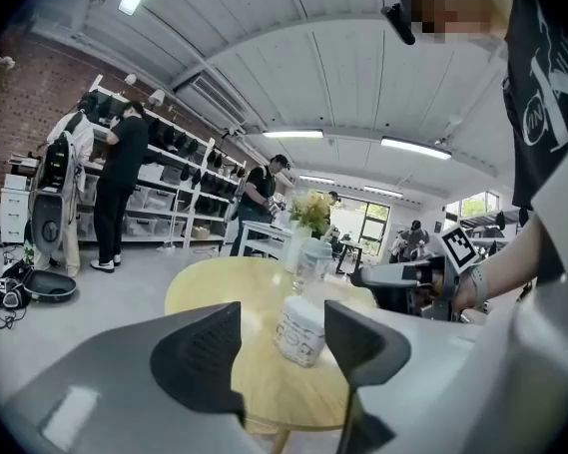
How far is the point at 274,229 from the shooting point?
154.6cm

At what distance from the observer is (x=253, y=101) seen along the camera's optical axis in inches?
90.60

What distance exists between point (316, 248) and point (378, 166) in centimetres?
419.4

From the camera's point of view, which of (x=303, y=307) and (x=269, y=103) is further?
(x=269, y=103)

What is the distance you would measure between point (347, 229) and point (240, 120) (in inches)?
194.72

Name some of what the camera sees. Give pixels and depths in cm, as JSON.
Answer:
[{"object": "container", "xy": [300, 329], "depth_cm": 15.7}]

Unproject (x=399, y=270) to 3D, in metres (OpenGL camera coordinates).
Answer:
(0.146, -0.055, -0.157)

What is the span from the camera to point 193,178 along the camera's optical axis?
87.28 inches

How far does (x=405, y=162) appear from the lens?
107.99 inches

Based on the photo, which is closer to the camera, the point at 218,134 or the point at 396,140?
the point at 396,140

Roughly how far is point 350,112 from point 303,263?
2.796 meters

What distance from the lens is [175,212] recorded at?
2.026 m

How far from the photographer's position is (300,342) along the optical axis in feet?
0.507

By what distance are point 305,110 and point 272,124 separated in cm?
96.6

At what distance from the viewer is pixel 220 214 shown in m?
3.102

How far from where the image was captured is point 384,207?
197.49 inches

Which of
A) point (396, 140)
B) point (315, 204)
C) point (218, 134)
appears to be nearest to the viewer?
point (315, 204)

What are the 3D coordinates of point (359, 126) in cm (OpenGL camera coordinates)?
(138.1, 186.1, -227.9)
